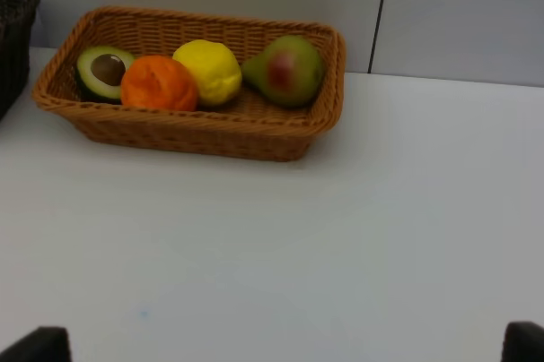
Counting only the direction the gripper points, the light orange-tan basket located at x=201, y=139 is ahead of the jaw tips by 15.7 inches.
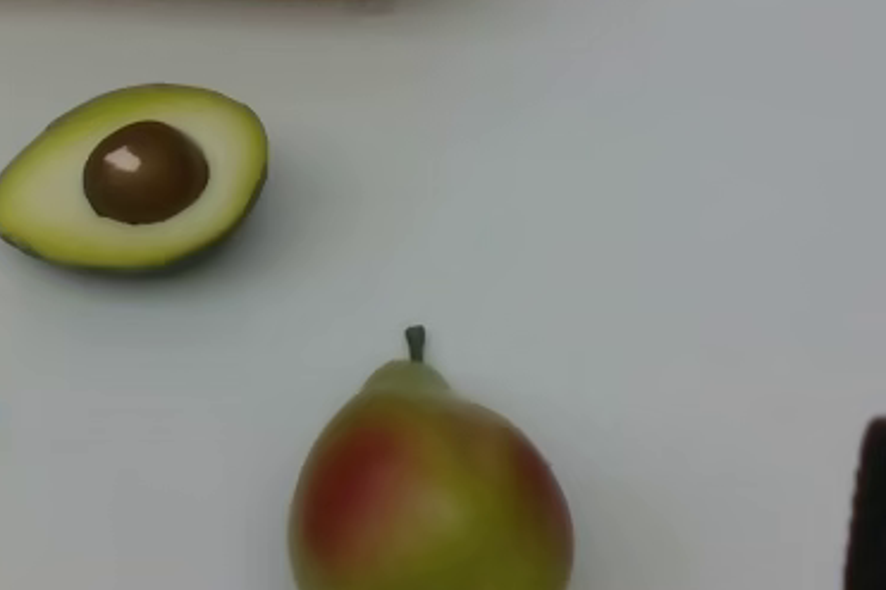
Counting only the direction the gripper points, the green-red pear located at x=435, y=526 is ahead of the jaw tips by 7.3 inches.
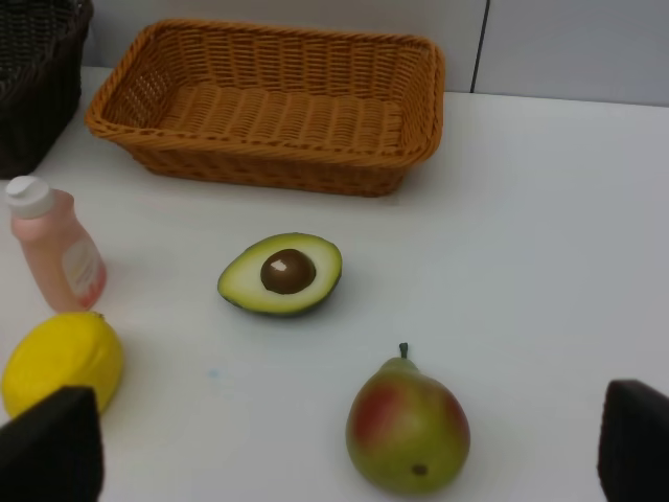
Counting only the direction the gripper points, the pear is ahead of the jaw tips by 7.3 inches.
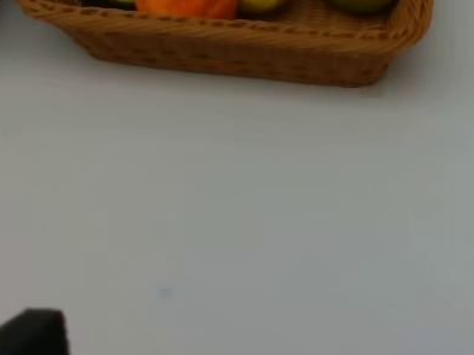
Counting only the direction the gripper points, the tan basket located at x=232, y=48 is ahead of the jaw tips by 15.4 inches.
